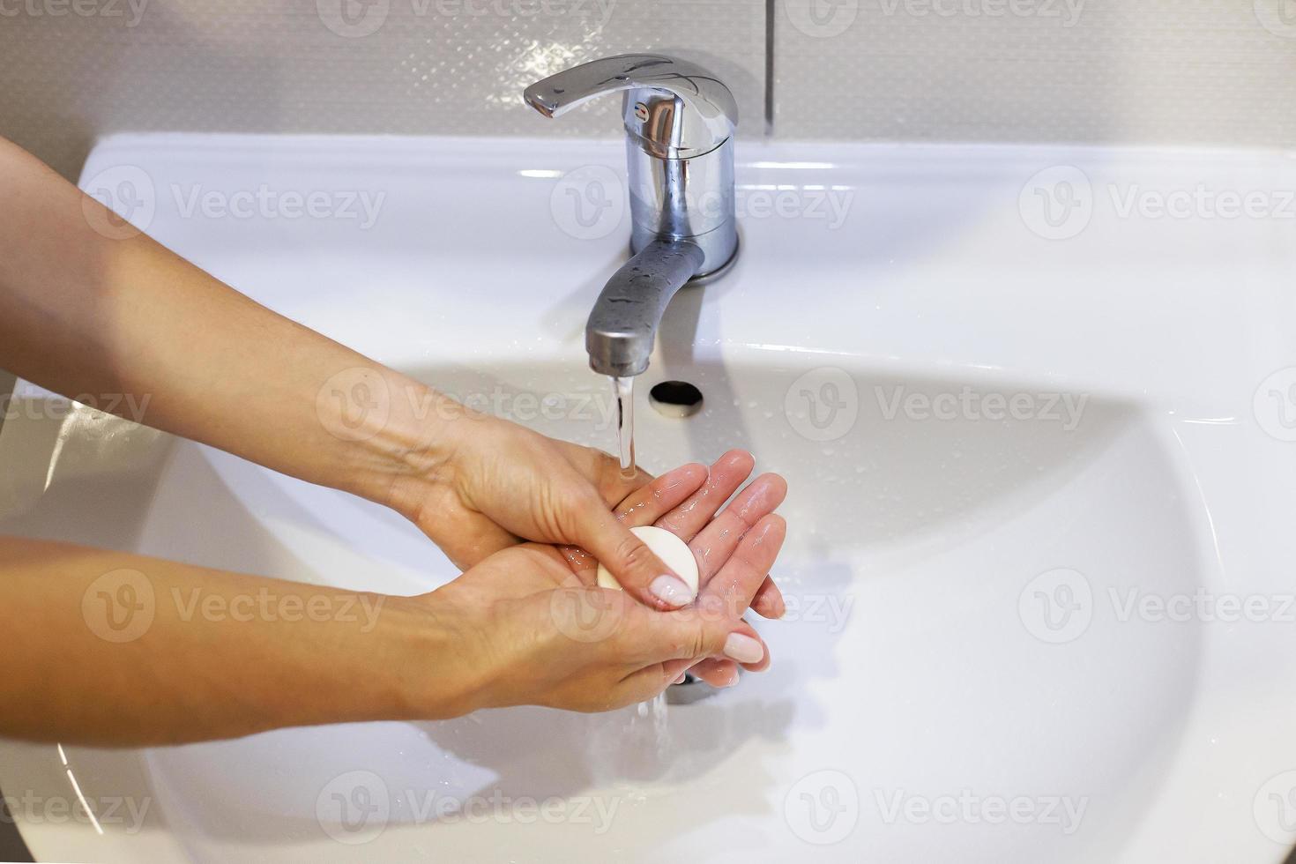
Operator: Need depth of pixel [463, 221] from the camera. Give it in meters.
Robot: Roughly 1.013 m.
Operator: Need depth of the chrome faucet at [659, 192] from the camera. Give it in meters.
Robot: Roughly 0.912 m.
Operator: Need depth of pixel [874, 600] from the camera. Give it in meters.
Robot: Roughly 0.985 m.
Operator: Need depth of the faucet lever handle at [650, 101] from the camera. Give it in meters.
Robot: Roughly 0.865 m.
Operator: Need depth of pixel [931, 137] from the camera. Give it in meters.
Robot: Roughly 1.012 m.
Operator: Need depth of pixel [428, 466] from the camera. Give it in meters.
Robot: Roughly 0.931 m.
